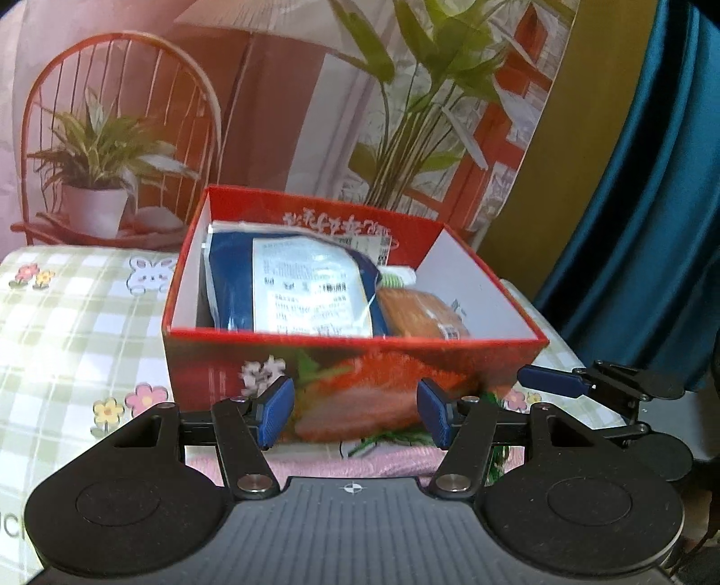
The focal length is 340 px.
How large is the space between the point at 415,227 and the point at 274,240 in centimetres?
19.2

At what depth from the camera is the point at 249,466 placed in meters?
0.064

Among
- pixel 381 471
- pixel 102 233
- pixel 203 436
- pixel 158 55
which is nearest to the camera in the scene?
pixel 203 436

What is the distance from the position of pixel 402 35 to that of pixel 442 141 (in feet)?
0.623

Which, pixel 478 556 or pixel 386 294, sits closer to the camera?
pixel 478 556

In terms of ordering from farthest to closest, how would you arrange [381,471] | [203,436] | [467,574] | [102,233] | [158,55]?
[102,233] → [158,55] → [381,471] → [203,436] → [467,574]

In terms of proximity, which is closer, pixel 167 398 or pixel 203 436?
pixel 203 436

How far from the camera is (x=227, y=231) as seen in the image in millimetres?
292

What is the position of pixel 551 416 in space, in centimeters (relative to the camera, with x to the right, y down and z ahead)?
(5.7, 3.3, 8.1)

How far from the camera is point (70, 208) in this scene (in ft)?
1.292

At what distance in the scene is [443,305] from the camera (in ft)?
1.094

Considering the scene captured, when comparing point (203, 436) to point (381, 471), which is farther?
point (381, 471)

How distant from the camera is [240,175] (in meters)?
0.461

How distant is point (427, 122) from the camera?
0.470m

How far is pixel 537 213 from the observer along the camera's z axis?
0.625 metres

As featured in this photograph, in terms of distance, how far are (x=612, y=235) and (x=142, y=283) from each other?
0.896 m

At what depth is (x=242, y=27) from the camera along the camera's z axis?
1.026ft

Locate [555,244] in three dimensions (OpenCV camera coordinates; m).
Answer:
(0.480, -0.135, 0.685)

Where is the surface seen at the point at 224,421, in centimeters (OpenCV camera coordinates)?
(-3.4, 3.2, 8.2)

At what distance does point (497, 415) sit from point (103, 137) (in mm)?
555

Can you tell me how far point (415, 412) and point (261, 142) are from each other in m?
0.407

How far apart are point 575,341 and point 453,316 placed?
0.516 meters

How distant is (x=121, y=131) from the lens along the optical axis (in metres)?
0.355
